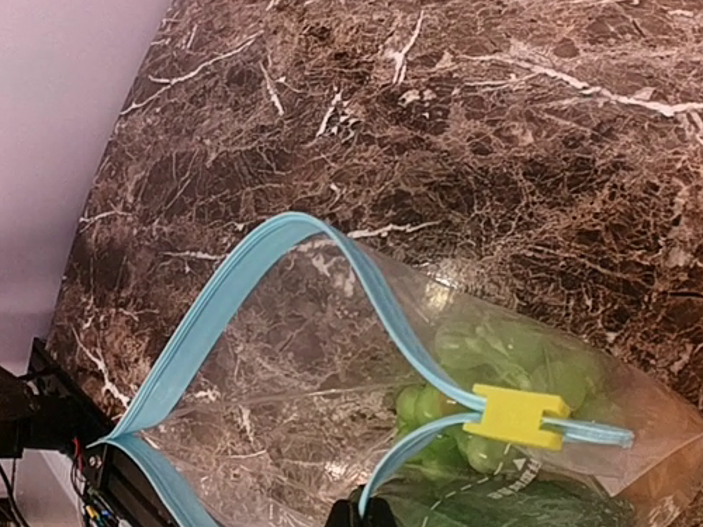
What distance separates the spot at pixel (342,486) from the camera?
about 26.8 centimeters
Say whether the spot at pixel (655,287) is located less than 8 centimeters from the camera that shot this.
no
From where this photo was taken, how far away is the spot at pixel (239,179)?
about 40.1 centimeters
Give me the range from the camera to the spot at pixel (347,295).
about 30.2 centimeters
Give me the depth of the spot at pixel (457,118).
about 29.1 centimeters
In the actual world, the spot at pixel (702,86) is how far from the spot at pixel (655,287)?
about 11.9 centimeters
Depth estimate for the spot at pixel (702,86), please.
about 20.4 centimeters
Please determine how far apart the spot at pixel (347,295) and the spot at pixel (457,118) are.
about 13.2 centimeters
